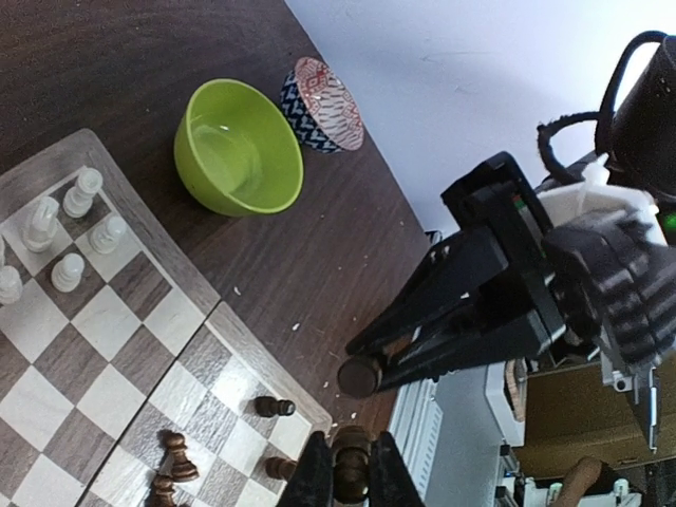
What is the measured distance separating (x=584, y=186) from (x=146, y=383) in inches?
8.71

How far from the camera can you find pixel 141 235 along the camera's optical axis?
0.187 m

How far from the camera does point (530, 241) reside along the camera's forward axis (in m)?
0.135

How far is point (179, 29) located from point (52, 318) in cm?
29.0

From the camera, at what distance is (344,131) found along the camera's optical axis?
0.403m

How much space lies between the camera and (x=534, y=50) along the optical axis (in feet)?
1.434

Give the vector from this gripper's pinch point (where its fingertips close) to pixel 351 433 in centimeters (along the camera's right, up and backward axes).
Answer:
(0.0, 0.2, -0.6)

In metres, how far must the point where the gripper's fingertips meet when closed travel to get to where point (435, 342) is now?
0.076

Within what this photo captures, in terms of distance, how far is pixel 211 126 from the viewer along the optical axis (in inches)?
10.43

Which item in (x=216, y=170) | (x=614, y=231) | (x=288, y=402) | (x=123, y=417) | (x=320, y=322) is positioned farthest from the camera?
(x=320, y=322)

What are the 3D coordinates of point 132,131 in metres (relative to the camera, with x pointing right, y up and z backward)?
(-0.158, 0.097, -0.217)

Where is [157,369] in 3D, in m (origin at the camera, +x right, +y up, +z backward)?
(-0.106, -0.059, -0.175)

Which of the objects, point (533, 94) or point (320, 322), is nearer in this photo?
point (320, 322)

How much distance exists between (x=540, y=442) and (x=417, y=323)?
9.368 feet

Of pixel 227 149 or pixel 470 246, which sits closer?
pixel 470 246

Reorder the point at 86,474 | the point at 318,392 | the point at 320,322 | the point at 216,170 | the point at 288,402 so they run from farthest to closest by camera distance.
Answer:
the point at 320,322
the point at 318,392
the point at 216,170
the point at 288,402
the point at 86,474

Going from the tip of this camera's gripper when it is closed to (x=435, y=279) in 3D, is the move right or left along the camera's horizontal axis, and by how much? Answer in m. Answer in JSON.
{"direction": "right", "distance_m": 0.035}

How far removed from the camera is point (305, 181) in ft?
1.247

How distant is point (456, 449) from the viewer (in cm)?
52.8

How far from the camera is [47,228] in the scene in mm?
117

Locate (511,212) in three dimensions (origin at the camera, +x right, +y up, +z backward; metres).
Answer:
(0.067, 0.021, -0.134)

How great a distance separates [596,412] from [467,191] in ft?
9.457

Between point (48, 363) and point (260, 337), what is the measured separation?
0.169 meters

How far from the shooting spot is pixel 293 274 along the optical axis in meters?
0.327

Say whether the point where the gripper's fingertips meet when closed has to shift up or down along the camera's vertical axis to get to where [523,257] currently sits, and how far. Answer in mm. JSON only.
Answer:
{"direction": "up", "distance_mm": 56}

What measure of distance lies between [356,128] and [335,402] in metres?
0.306

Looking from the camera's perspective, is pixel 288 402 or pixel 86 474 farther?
pixel 288 402
